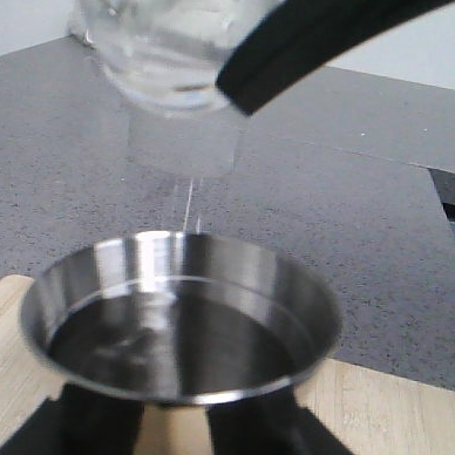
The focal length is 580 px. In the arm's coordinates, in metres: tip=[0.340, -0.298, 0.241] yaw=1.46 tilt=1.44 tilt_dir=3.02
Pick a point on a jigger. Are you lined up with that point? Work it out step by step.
Jigger: pixel (180, 340)
Spot straight below the gripper: (172, 409)
Gap right in the image ≈ -0.001 m
Gap up in the image ≈ -0.001 m
Image right, in the arm's axes = (cos(yaw), sin(yaw)) = (cos(1.46), sin(1.46)) = (0.111, 0.994)
Image up, in the arm's axes = (-sin(yaw), cos(yaw)) = (-0.994, 0.111)
Move = gap right × image right + gap up × image up = -0.001 × (0.111, 0.994) + (-0.001) × (-0.994, 0.111) = (0.001, -0.001) m
New position = tip + move = (0.340, -0.298) + (0.001, -0.001) = (0.341, -0.299) m
Distance to move = √(0.001² + (-0.001)²) = 0.001 m
Lined up (within 0.02 m)? 0.001 < 0.02, so yes
